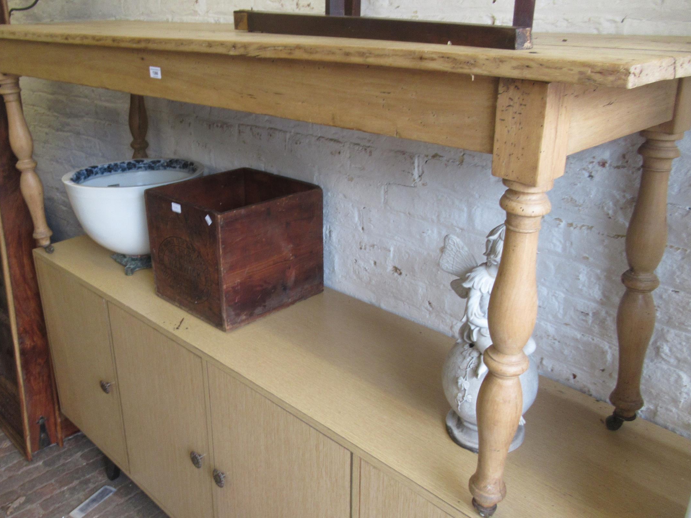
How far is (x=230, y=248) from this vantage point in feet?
4.25

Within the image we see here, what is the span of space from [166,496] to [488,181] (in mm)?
1134

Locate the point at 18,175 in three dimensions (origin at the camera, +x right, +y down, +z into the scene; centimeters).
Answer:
(-94, -24, 179)

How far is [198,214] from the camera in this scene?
1.30 metres

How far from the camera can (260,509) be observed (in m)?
1.29

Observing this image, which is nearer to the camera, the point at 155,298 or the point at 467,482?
the point at 467,482

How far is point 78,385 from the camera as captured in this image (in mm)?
1856

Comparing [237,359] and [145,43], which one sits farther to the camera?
[237,359]

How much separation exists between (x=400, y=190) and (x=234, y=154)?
59 cm

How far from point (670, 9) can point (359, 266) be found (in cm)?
85

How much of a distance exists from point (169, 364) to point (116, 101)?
3.55ft

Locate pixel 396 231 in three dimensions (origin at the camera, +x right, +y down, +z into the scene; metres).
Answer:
(0.12, -0.06, 1.40)

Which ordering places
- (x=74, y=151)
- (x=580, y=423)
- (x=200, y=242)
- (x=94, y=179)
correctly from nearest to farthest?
(x=580, y=423) → (x=200, y=242) → (x=94, y=179) → (x=74, y=151)

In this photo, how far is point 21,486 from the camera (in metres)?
1.92

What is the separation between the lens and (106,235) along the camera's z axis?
62.8 inches

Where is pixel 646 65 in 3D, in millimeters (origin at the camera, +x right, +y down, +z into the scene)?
(284, -183, 573)

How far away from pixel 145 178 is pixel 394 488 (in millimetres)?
1239

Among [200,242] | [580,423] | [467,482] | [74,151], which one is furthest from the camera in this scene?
[74,151]

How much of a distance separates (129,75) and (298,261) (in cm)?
55

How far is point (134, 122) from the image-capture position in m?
1.95

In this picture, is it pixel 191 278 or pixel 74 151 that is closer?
pixel 191 278

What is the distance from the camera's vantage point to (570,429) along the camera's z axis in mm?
1067

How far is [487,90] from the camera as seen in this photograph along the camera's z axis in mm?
663
